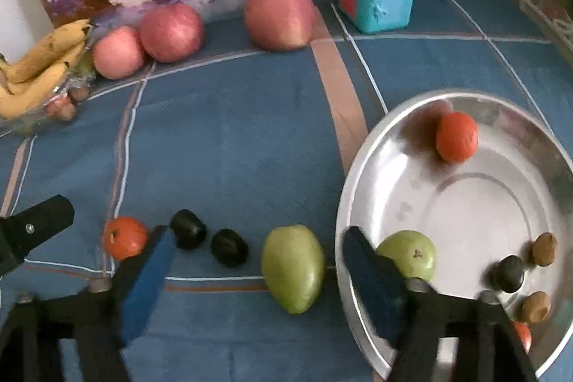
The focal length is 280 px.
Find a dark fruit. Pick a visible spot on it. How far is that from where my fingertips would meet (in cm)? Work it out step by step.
Where the fingertips would meet: pixel (257, 233), depth: about 12.9 cm
Dark fruit: pixel (230, 249), depth: about 16.6 cm
Ahead = object depth - fingertip depth = 16.6 - 12.9 = 3.7 cm
Right of the fingertips: about -1.7 cm
Down from the fingertips: about 2.1 cm
Total distance = sqrt(ahead^2 + right^2 + down^2) = sqrt(3.7^2 + (-1.7)^2 + 2.1^2) = 4.6 cm
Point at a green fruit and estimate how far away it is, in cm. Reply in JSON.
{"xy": [292, 255], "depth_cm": 14.4}
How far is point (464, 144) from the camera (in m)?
0.153
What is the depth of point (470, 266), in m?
0.137
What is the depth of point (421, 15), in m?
0.270
